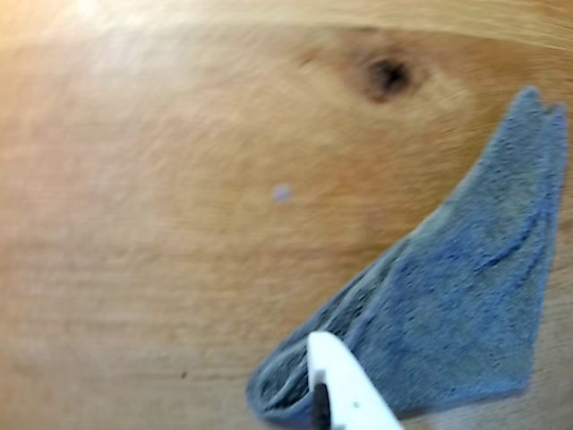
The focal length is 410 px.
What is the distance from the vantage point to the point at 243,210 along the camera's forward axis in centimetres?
15.2

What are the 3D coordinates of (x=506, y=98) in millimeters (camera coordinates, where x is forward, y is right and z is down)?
(162, 107, -49)

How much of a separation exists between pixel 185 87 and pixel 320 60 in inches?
2.24

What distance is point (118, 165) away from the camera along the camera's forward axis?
0.506 feet

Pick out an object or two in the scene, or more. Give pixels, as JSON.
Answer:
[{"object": "towel", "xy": [447, 313]}]

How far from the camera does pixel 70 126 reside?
15.6 cm

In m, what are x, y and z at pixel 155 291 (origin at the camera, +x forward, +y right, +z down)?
(0.147, -0.046, 0.033)

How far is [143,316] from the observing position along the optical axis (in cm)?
14.5

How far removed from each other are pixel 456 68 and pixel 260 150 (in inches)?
3.84

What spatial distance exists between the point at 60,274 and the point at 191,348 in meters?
0.062

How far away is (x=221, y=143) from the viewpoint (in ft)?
0.512

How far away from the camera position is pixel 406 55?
16.4cm

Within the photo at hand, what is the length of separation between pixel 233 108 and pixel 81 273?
0.090 metres

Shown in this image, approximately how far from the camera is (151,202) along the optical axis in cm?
15.2

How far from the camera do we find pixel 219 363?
14.3 centimetres
